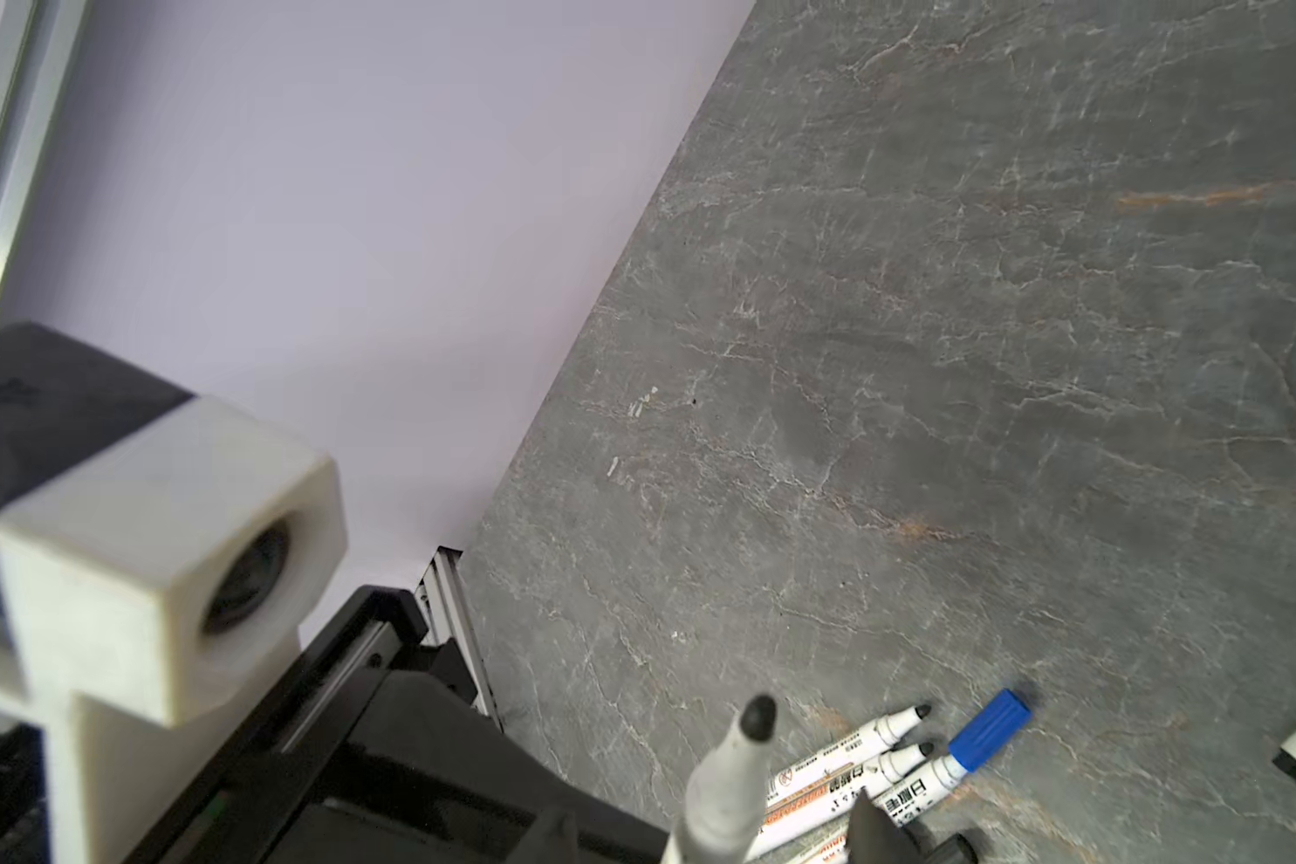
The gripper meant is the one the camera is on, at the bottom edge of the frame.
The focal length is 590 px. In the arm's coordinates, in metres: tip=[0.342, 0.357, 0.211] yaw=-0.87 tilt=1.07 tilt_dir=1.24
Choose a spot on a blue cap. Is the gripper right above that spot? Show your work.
Blue cap: at (1007, 714)
Where the gripper would land: (741, 834)
Error right in the picture ≈ -0.006 m (as if seen from straight overhead; perspective puts the point's pixel right of the landing spot)
Error up in the picture ≈ 0.026 m
Picture right, in the arm's axes = (cos(yaw), sin(yaw)) = (cos(-0.87), sin(-0.87)) = (0.645, -0.764)
Picture up, in the arm's axes = (-sin(yaw), cos(yaw)) = (0.764, 0.645)
Move = error right × picture right + error up × picture up = -0.006 × (0.645, -0.764) + 0.026 × (0.764, 0.645) = (0.016, 0.021) m
Goal = tip + move = (0.342, 0.357) + (0.016, 0.021) = (0.358, 0.378) m
Distance to move = √(0.016² + 0.021²) = 0.026 m
Lined up (within 0.02 m)? 0.026 ≥ 0.02, so no
